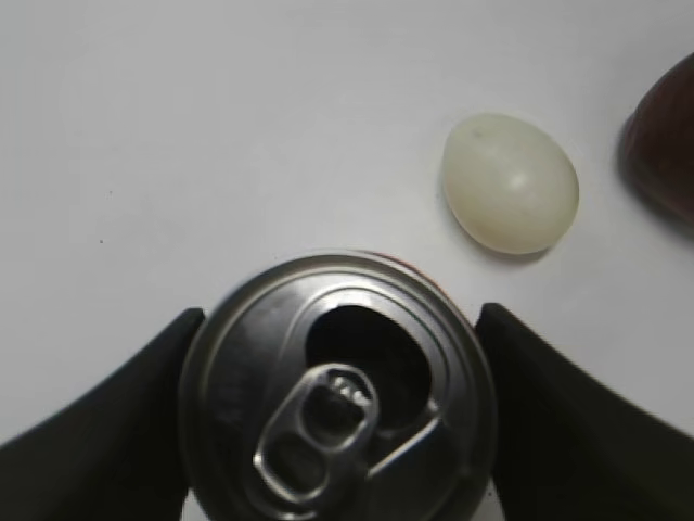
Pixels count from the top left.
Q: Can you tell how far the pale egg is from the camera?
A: 172 mm
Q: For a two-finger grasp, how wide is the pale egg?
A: 46 mm
